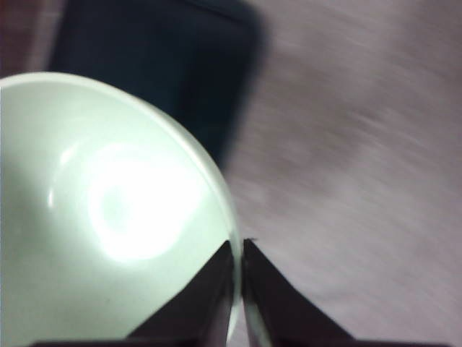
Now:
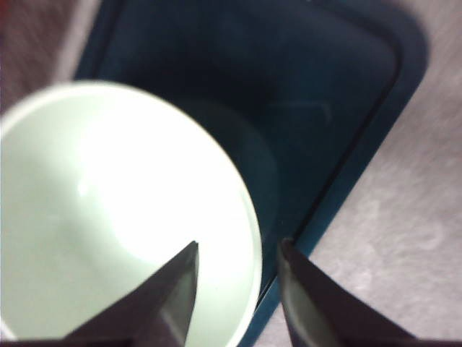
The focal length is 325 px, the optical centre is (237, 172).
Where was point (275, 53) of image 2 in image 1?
[183, 42]
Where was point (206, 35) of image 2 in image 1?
[138, 34]
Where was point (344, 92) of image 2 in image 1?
[230, 62]
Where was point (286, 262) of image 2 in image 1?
on the gripper
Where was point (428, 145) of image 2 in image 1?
[290, 92]
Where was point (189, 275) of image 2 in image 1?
on the gripper
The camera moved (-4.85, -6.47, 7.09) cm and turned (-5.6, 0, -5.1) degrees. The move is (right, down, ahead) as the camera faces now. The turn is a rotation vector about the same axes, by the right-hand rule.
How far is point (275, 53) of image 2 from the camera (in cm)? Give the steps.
Same point in image 1: (183, 42)
Lens distortion: small
With the camera's turn undone = (183, 42) rotated by (5.6, 0, 5.1) degrees = (194, -1)
Parallax in x = 194 - 275 = -81 px
Pixels from centre = 194 - 237 = -43 px
Depth = (focal length * move right - pixels from centre * move ahead) / parallax = (325 * (-4.85) - (-43) * 7.09) / (-81) = (-1576.25 - (-304.87)) / (-81) = -1271.38 / (-81) = 15.7 cm
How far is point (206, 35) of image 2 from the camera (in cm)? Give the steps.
Same point in image 1: (138, 34)
Lens distortion: small
With the camera's turn undone = (138, 34) rotated by (5.6, 0, 5.1) degrees = (148, -14)
Parallax in x = 148 - 206 = -58 px
Pixels from centre = 148 - 237 = -89 px
Depth = (focal length * move right - pixels from centre * move ahead) / parallax = (325 * (-4.85) - (-89) * 7.09) / (-58) = (-1576.25 - (-631.01)) / (-58) = -945.24 / (-58) = 16.3 cm
